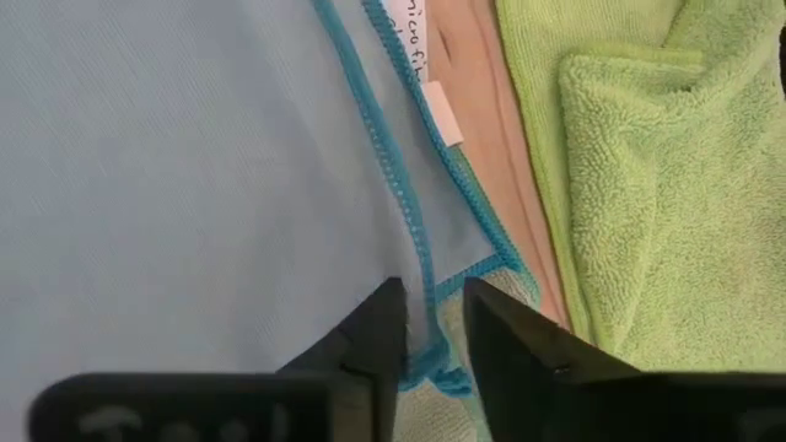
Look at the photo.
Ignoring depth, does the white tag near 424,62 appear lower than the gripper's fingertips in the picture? no
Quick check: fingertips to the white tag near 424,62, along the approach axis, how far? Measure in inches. roughly 2.6 in
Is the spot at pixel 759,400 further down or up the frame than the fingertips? down
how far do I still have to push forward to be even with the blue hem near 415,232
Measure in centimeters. roughly 4.5 cm
